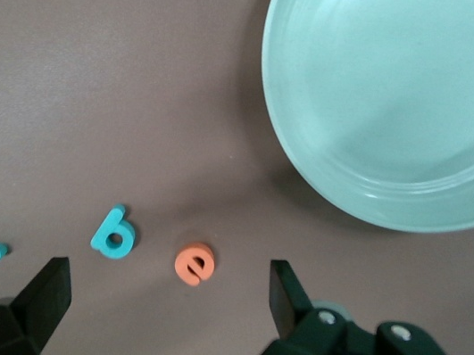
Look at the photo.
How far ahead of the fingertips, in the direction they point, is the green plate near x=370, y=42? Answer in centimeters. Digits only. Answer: 4.7
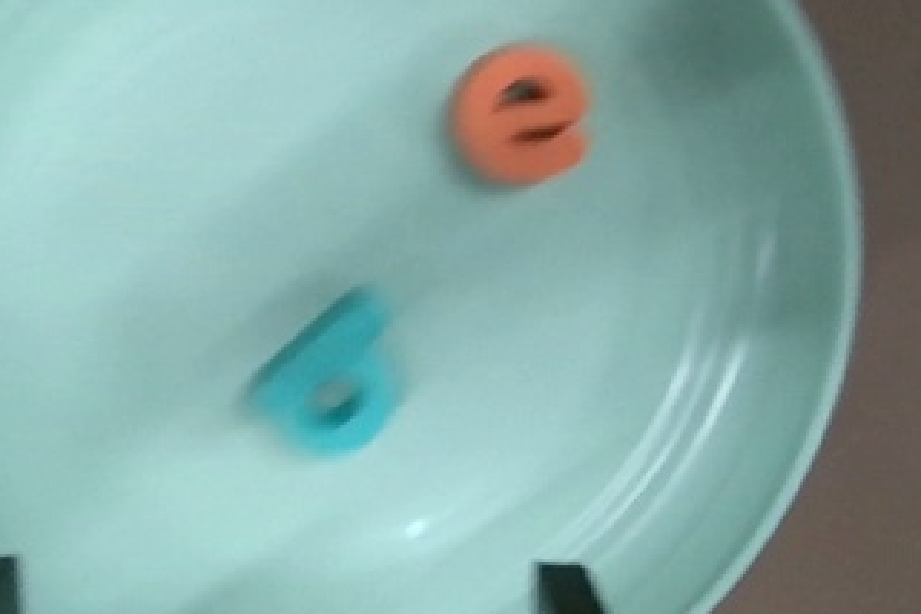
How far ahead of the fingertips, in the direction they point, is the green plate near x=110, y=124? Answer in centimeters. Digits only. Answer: 5.0
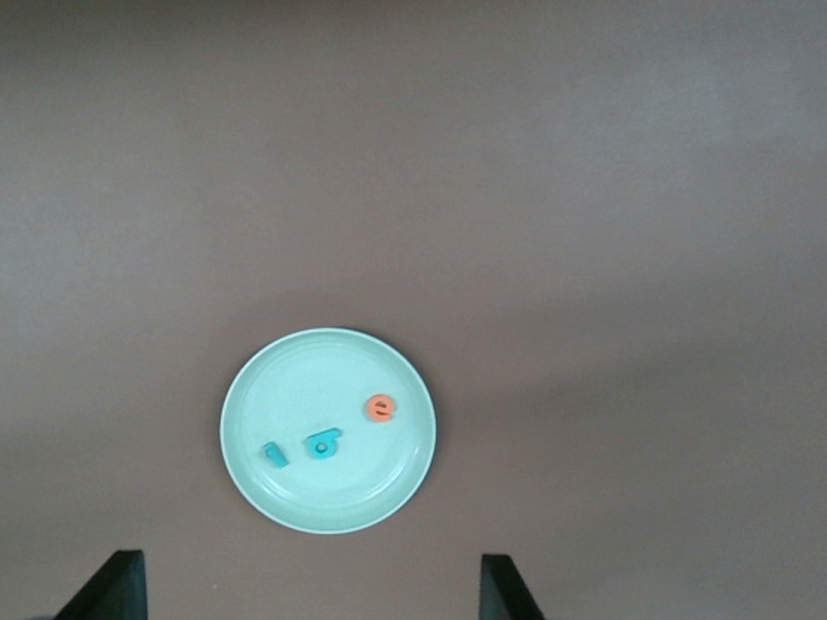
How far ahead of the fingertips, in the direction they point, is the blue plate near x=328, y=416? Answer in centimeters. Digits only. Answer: 38.0
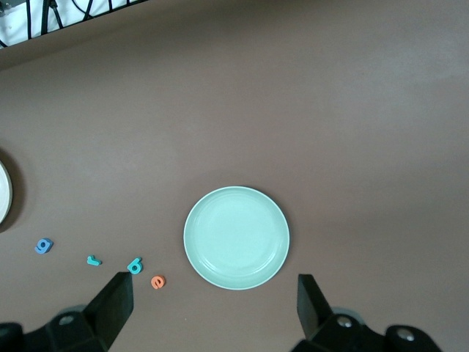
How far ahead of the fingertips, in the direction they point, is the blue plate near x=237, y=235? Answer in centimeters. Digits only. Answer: 37.7
